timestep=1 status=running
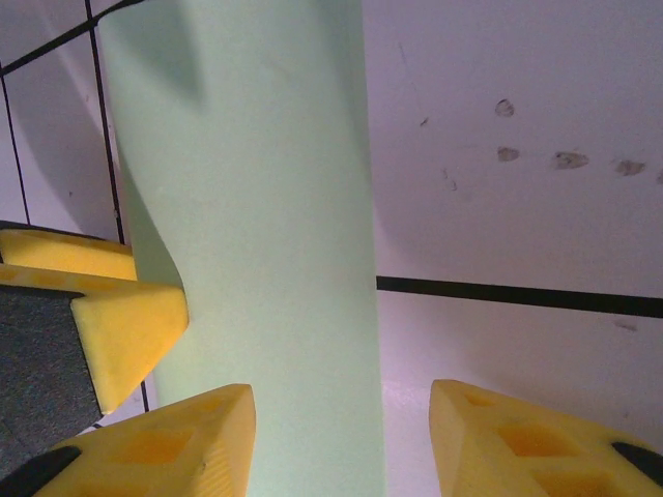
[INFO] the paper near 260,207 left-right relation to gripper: left
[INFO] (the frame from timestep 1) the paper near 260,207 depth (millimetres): 133
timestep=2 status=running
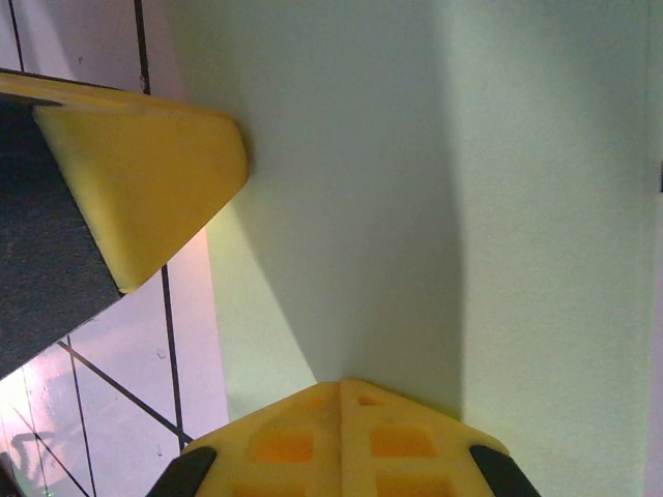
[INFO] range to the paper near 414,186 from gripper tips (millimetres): 52
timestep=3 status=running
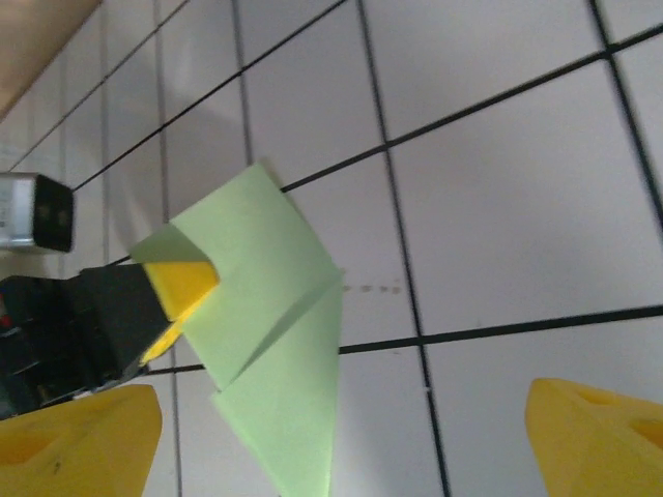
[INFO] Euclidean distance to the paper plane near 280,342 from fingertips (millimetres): 143
